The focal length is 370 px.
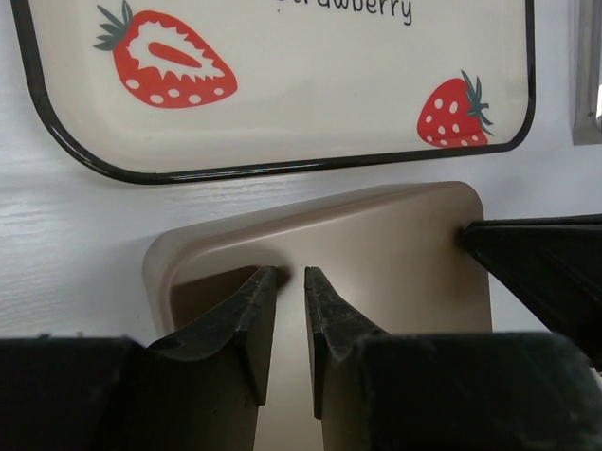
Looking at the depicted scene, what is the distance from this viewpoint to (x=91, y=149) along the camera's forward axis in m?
0.17

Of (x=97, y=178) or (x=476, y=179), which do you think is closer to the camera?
(x=97, y=178)

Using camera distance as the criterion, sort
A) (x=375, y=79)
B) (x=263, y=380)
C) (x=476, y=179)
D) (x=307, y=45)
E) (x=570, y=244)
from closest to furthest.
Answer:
(x=263, y=380) → (x=570, y=244) → (x=307, y=45) → (x=375, y=79) → (x=476, y=179)

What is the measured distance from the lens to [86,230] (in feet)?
0.58

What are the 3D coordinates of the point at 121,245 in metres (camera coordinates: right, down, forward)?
(-0.089, 0.010, 0.184)

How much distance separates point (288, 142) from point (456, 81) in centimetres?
15.5

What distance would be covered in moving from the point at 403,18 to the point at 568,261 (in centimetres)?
19.0

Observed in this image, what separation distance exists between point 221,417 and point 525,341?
0.167 ft

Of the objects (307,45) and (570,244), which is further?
(307,45)

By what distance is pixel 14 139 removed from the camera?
16.1 cm

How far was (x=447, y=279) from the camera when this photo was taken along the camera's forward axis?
0.671 feet

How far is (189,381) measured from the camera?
0.05 m

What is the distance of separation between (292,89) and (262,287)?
5.65 inches

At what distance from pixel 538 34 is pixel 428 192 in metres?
0.25

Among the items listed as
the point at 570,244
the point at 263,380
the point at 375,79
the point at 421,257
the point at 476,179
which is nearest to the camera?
the point at 263,380

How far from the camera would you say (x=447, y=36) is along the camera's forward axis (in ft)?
0.91

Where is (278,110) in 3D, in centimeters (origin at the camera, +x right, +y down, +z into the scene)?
(-1.3, -6.7, 21.7)

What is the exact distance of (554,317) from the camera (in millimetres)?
177

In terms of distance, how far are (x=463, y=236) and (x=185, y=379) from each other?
0.19 meters

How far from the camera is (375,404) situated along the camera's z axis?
0.03 m

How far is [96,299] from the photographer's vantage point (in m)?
0.18

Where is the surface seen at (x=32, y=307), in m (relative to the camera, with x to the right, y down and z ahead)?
(-0.123, 0.037, 0.168)

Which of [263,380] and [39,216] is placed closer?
[263,380]
